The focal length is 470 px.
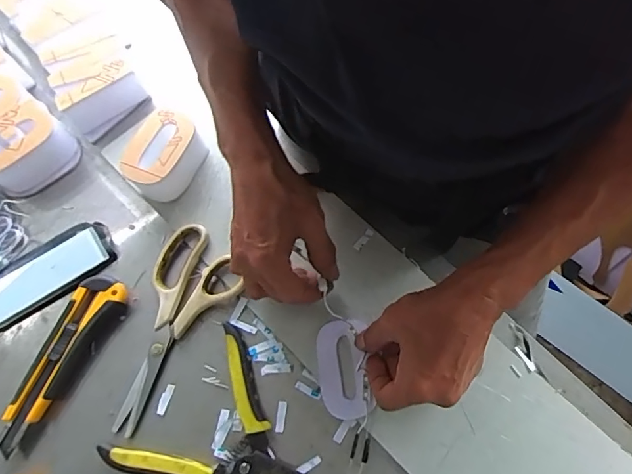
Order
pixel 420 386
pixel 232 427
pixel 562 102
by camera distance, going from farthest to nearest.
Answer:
pixel 232 427 > pixel 420 386 > pixel 562 102

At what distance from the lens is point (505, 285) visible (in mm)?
323

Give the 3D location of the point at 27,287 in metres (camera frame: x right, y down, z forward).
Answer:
(-0.266, 0.046, 0.483)

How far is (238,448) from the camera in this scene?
41.4 cm

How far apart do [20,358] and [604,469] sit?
52.0 cm

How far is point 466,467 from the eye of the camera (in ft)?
1.262

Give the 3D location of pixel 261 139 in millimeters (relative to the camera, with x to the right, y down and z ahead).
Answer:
(-39, -74, 355)

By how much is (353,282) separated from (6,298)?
0.321 m

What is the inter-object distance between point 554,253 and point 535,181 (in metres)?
0.099

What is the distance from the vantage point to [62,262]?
1.606 feet

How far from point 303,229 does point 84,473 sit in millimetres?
275

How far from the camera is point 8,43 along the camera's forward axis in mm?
616

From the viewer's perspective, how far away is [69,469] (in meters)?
0.427

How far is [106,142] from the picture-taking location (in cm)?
54.9

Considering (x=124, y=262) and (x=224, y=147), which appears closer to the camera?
(x=224, y=147)

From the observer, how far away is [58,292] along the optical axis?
48.6 centimetres

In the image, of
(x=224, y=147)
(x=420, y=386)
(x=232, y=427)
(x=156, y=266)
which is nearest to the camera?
(x=420, y=386)

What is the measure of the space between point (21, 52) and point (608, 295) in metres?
1.214

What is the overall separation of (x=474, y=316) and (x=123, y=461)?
0.312 meters

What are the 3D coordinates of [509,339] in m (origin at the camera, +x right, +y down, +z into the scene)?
(0.182, 0.095, 0.415)

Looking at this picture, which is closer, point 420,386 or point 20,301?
point 420,386

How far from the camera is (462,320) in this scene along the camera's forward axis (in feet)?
1.073

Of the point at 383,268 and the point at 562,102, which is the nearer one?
the point at 562,102
